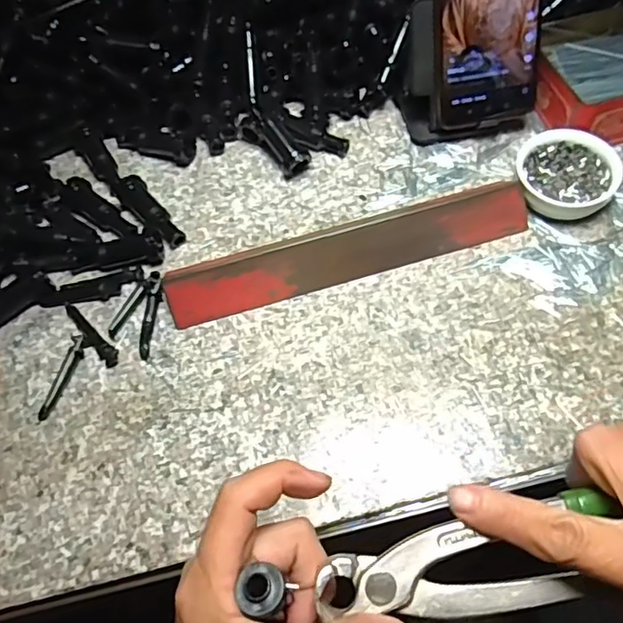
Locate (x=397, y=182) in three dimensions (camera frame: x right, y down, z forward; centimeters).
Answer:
(6.8, -10.1, 46.1)

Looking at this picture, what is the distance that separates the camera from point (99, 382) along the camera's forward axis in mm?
394

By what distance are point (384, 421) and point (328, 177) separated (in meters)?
0.21

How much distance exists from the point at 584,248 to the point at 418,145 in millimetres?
156

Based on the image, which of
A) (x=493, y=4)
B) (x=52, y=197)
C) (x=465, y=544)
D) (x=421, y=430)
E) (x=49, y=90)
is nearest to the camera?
(x=465, y=544)

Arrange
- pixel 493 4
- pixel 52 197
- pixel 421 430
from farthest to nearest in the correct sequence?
pixel 52 197 → pixel 493 4 → pixel 421 430

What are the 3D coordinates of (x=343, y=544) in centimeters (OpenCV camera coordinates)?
(1.8, 13.4, 33.3)

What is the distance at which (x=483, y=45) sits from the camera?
428mm

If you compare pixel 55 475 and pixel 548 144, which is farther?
pixel 548 144

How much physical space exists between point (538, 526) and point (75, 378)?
0.30 meters

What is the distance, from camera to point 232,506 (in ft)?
0.73

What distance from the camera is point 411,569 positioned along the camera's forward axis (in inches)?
8.68

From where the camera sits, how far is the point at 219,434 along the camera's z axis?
1.200ft

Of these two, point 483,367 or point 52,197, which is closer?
point 483,367

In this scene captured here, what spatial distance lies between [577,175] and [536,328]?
131 millimetres

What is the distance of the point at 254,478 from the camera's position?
22.8cm

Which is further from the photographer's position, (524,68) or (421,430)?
(524,68)

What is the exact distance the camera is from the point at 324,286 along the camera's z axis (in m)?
0.42

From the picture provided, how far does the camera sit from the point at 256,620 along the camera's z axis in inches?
8.34

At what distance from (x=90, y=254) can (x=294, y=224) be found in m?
0.15

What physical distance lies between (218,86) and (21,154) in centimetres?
17.0

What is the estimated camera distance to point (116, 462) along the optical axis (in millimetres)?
363

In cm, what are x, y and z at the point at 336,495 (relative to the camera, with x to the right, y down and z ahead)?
(1.5, 10.7, 33.9)
